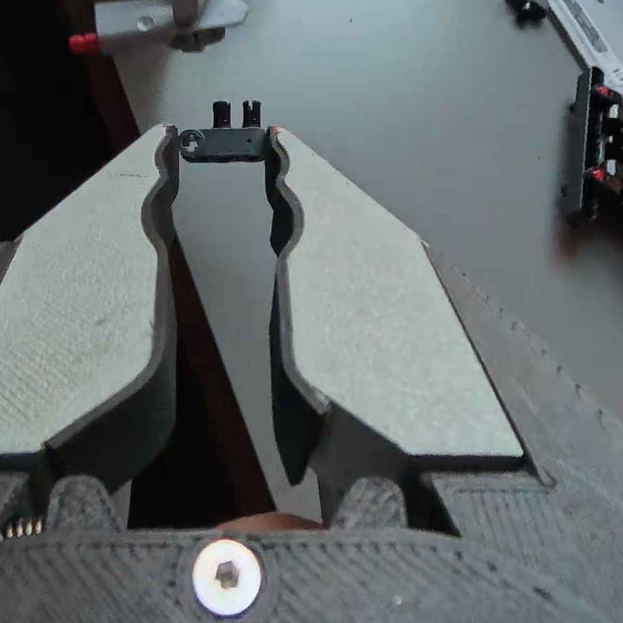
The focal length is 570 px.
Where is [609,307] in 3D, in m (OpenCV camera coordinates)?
(0.113, -0.007, 0.248)

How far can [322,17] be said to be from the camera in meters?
0.219

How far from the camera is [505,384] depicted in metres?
0.080

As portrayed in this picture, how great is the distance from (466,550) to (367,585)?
1.0 centimetres

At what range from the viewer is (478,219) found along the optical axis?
0.229m

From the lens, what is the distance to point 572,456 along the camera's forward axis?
0.074 meters

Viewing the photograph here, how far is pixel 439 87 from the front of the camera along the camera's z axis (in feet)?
0.785

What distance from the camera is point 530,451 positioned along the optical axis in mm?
74

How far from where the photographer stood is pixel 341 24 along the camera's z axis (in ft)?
0.732

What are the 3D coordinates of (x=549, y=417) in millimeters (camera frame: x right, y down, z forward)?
(27, 11, 78)

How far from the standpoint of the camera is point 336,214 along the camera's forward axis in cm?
10.3

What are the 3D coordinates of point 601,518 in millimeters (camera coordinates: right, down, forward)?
(28, 19, 70)

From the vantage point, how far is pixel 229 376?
168mm
